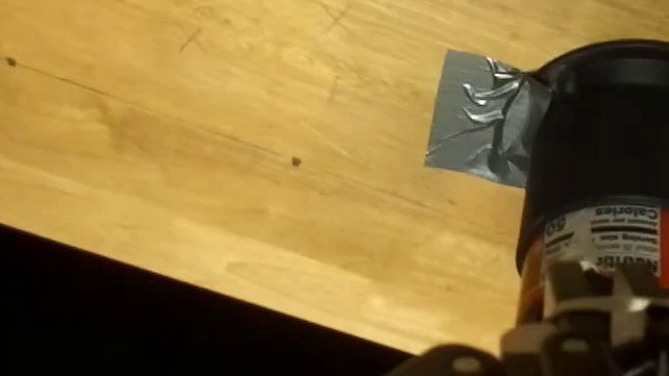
What is the Euclidean distance between the black holder located at x=635, y=147 and the surface at x=332, y=346 in millimetres? Digits only.

360

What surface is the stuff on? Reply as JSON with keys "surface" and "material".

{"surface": "tabletop", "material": "wood"}

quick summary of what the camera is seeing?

A labelled container with a black upper part sits at the right edge by the gripper, with a piece of silver tape next to it on a light wooden surface.

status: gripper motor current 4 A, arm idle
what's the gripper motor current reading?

The gripper motor current is 4 A.

Which one is closer up, the surface at x=554, y=79 or the black holder located at x=635, y=147?

black holder located at x=635, y=147

how far is the surface at x=343, y=108 from the surface at x=594, y=159 in real life
(in millimetres) Digits only.

125

Need the farther of the surface at x=343, y=108 and the surface at x=107, y=246 from the camera.

surface at x=107, y=246

